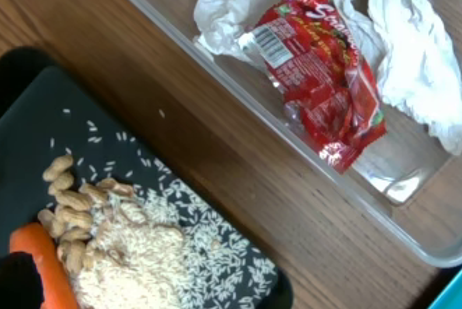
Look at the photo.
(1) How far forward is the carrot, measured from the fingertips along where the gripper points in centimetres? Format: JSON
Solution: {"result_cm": 18.7}
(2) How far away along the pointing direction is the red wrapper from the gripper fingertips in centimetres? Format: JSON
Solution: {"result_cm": 21.9}
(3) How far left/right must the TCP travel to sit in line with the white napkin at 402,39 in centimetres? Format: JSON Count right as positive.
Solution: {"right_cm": 10.1}
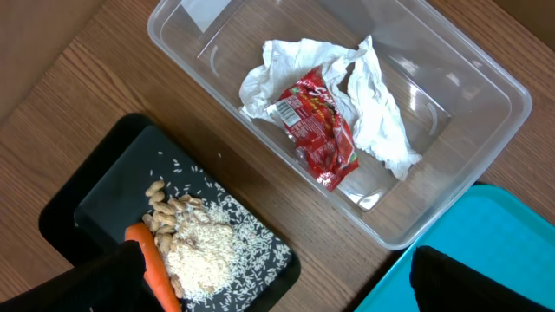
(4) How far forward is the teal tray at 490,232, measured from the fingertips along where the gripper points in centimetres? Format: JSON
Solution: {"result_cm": 18.9}
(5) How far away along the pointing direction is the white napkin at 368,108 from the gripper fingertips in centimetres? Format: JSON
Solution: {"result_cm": 23.8}
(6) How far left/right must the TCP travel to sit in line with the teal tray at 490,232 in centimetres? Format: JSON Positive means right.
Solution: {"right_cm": 25.3}
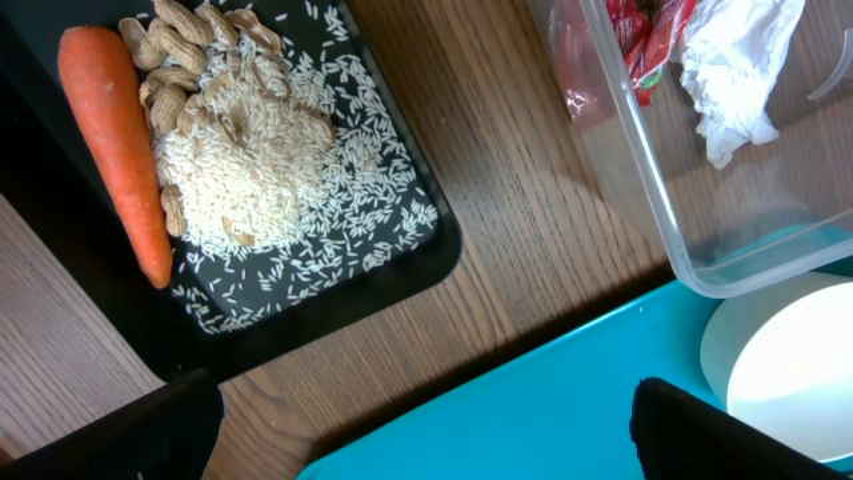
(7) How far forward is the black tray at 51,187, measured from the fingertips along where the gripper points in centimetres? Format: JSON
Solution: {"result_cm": 14.2}
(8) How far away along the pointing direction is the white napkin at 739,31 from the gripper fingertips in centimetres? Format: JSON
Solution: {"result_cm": 15.5}
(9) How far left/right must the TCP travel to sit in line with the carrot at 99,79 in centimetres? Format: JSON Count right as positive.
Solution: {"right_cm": -15.2}
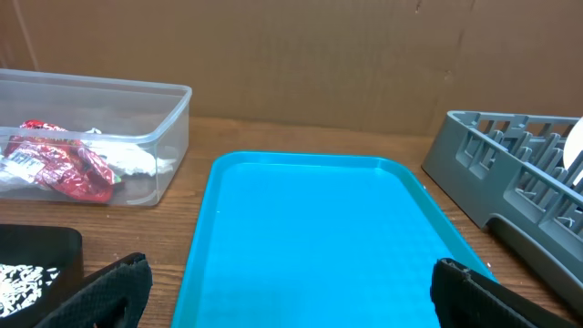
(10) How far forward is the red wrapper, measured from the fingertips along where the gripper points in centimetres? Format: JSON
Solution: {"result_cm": 20.5}
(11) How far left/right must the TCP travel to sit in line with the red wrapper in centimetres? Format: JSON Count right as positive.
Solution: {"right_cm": -23.9}
